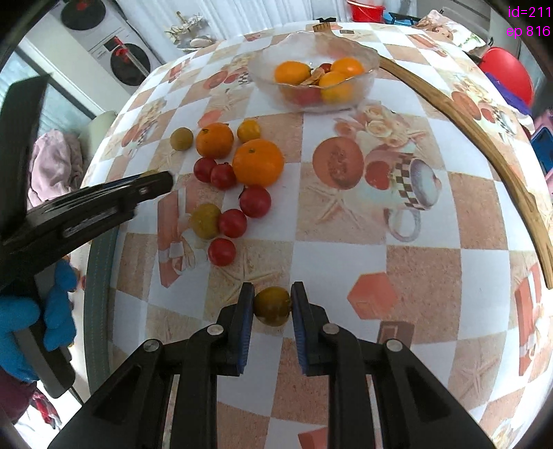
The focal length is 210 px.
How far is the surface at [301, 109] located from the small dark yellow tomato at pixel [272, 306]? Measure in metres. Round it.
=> They're about 0.17 m apart.
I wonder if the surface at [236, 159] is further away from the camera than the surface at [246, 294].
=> Yes.
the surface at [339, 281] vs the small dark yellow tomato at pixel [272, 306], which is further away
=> The surface at [339, 281] sits farther back.
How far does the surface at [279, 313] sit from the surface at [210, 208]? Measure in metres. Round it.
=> About 0.09 m.
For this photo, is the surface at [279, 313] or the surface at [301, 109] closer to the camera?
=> The surface at [279, 313] is in front.
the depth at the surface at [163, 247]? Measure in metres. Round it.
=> Approximately 0.18 m.
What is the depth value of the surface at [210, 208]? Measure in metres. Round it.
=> 0.16 m from the camera.
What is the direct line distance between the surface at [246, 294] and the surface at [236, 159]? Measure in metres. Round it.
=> Roughly 0.10 m.
